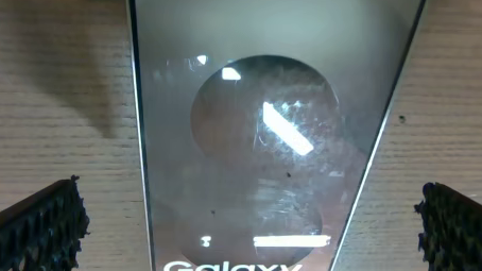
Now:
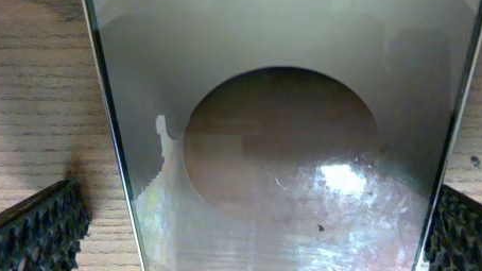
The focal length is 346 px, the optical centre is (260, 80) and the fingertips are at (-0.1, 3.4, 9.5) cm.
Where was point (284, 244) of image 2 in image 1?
[260, 186]
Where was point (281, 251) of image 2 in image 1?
[257, 191]
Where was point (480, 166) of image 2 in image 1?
[405, 123]
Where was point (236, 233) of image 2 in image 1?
[224, 176]
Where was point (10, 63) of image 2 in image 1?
[35, 33]
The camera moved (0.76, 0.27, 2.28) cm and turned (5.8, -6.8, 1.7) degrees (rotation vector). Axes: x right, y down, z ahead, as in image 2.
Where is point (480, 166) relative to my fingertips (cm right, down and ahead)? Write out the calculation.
In image 1: (405, 123)
Lens distortion: small, but the shift is too small to rely on once the turn is undone
Depth ≈ 9.3 cm
Right of the camera = (x - centre x) · depth / focal length = (480 - 260) · 9.3 / 346 = 5.9 cm
Down from the camera = (y - centre y) · depth / focal length = (166 - 80) · 9.3 / 346 = 2.3 cm
Offset = (right, down, depth) - fingertips = (5.9, 2.3, 9.3) - (-0.1, 3.4, 9.5) = (6.0, -1.1, -0.2) cm
If I closed now, would that point be between the fingertips? no
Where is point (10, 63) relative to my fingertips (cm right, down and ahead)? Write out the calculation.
In image 1: (35, 33)
Lens distortion: small
With the camera's turn undone = (35, 33) rotated by (-5.8, 6.8, -1.7) degrees = (90, 76)
Parallax in x = 90 - 10 = 80 px
Pixels from centre = 90 - 260 = -170 px
Depth = (focal length · move right - pixels from centre · move ahead) / parallax = (346 · 0.76 - (-170) · 2.28) / 80 = (262.96 - (-387.6)) / 80 = 650.56 / 80 = 8.1 cm
Right of the camera = (x - centre x) · depth / focal length = (10 - 260) · 8.1 / 346 = -5.9 cm
Down from the camera = (y - centre y) · depth / focal length = (63 - 80) · 8.1 / 346 = -0.4 cm
Offset = (right, down, depth) - fingertips = (-5.9, -0.4, 8.1) - (-0.1, 3.4, 9.5) = (-5.8, -3.8, -1.4) cm
If I closed now, would that point be between the fingertips? no
